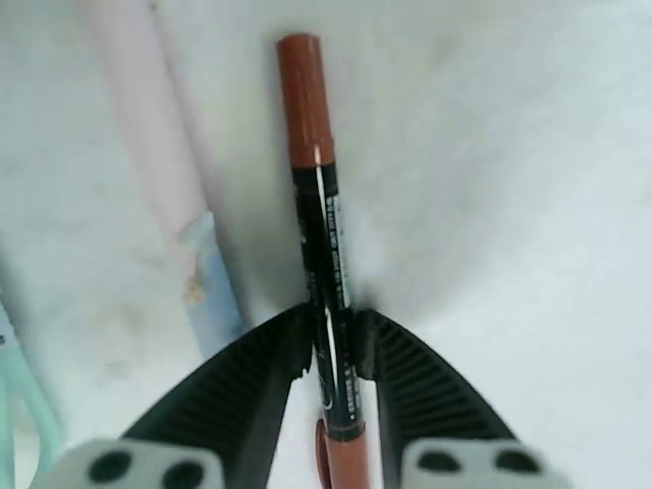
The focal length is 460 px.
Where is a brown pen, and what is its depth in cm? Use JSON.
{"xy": [340, 428], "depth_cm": 13.2}
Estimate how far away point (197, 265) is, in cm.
11.7
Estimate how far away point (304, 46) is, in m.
0.09
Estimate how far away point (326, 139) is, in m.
0.10
